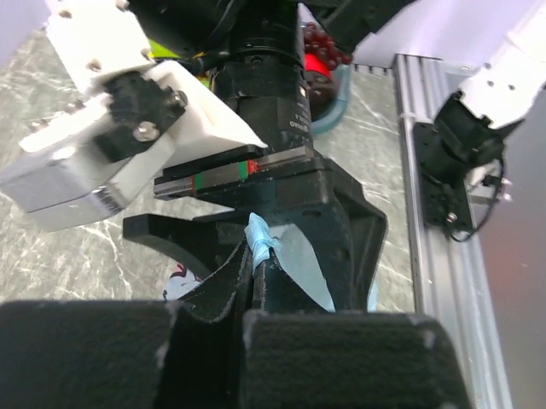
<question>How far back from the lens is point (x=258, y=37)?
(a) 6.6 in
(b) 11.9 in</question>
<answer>(a) 6.6 in</answer>
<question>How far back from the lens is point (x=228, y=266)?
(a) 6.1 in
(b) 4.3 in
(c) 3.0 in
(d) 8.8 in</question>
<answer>(b) 4.3 in</answer>
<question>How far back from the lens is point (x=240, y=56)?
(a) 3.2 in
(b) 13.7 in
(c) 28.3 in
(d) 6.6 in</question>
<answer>(d) 6.6 in</answer>
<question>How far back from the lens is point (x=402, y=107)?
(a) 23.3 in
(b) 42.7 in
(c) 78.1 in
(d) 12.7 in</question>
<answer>(a) 23.3 in</answer>
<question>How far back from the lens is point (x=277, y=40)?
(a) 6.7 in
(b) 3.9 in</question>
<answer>(a) 6.7 in</answer>
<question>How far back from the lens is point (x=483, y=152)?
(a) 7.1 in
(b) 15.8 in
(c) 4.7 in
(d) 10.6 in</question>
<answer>(b) 15.8 in</answer>
